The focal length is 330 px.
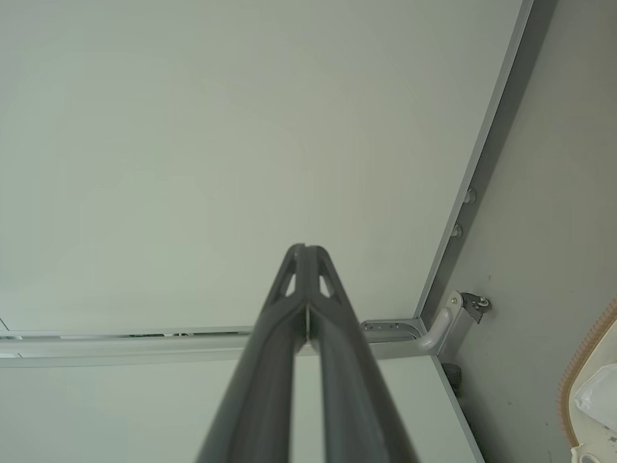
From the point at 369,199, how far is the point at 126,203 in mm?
497

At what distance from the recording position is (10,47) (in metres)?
0.46

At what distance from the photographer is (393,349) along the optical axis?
80.6 cm

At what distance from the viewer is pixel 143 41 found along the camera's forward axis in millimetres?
491

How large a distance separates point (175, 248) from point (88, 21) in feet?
1.43

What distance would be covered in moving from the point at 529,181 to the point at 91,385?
0.97 m

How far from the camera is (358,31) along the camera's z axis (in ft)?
1.69

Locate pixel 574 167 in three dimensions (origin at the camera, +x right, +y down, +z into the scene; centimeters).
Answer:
(41.1, -9.9, 50.6)

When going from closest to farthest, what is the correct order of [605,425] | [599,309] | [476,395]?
[605,425]
[599,309]
[476,395]

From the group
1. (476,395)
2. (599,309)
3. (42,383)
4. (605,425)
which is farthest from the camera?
(476,395)

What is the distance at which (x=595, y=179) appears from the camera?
18.56 inches

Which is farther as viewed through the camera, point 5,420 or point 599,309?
point 5,420

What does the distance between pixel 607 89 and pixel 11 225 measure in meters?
1.05

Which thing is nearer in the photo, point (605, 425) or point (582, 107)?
point (605, 425)

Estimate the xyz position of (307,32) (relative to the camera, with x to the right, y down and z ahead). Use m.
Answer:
(0.000, -0.318, 0.513)

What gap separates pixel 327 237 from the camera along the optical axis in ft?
2.45

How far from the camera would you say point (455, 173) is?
67.6 centimetres

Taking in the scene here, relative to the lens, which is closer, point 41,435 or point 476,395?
point 41,435

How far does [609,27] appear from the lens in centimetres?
43.6

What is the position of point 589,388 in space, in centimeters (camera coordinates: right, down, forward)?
(31.3, 17.5, 36.4)

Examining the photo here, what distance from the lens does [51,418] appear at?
610 mm

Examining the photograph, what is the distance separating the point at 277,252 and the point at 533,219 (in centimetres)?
50.7

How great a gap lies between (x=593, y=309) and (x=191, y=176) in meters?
0.70
